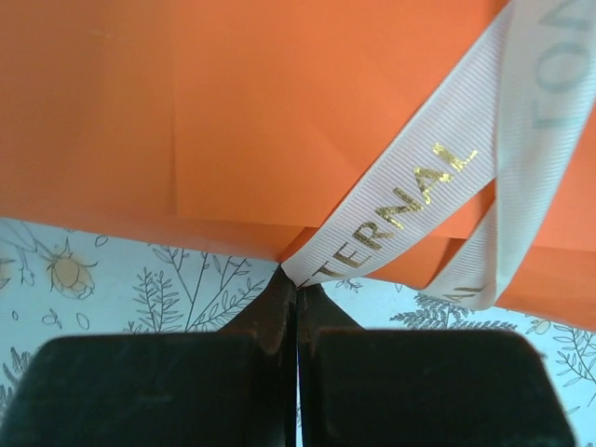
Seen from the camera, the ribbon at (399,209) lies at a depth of 9.4 cm.
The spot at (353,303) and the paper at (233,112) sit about 10.4 cm from each other.
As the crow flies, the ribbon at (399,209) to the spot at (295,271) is 3.7 cm.
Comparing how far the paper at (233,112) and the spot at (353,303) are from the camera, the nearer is the paper at (233,112).
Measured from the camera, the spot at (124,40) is 8.5 cm away.
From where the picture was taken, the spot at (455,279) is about 11.2 cm away.
